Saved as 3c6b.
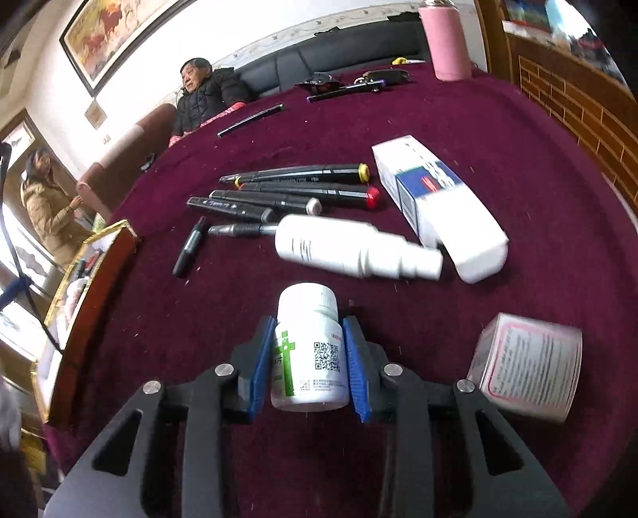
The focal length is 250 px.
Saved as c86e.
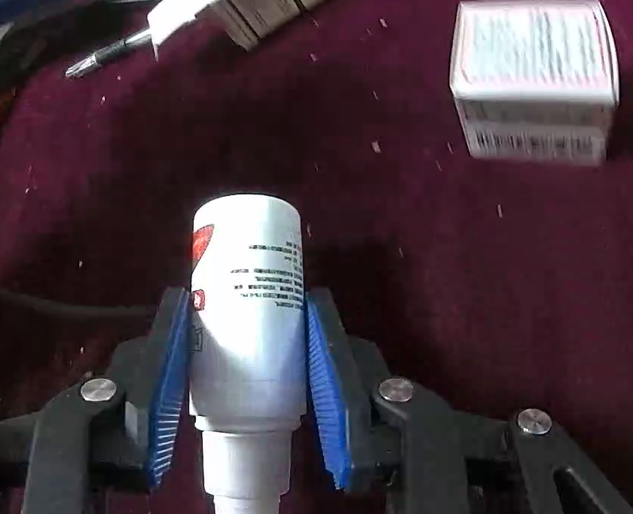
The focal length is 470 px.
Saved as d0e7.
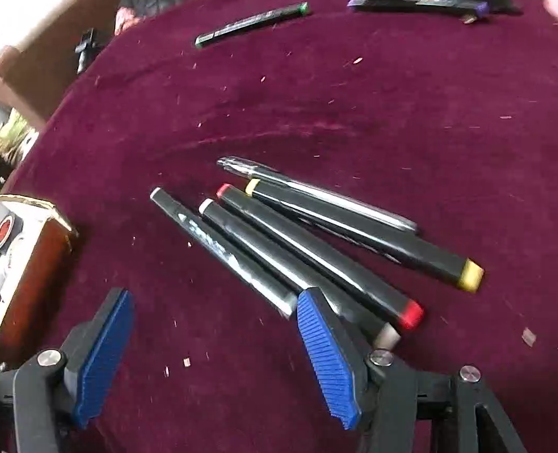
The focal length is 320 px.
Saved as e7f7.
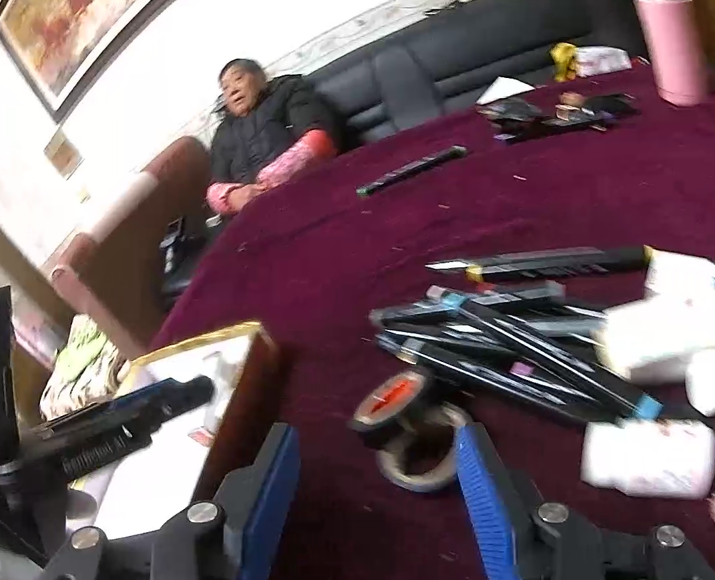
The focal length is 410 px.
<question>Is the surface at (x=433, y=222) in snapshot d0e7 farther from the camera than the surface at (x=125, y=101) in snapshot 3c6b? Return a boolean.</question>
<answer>false</answer>
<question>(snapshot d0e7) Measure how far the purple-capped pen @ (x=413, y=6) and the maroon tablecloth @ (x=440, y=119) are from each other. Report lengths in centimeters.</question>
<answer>14.1cm</answer>
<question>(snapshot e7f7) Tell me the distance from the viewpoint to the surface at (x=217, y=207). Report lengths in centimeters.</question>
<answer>129.4cm</answer>
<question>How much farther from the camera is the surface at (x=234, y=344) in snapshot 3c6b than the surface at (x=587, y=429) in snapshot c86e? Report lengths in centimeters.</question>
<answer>4.3cm</answer>
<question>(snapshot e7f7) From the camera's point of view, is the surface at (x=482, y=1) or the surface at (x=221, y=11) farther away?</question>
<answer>the surface at (x=221, y=11)</answer>
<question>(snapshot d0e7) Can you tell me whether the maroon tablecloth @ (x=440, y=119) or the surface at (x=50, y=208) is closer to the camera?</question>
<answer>the maroon tablecloth @ (x=440, y=119)</answer>
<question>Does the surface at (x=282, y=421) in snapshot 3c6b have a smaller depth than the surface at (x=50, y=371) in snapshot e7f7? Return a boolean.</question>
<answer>true</answer>
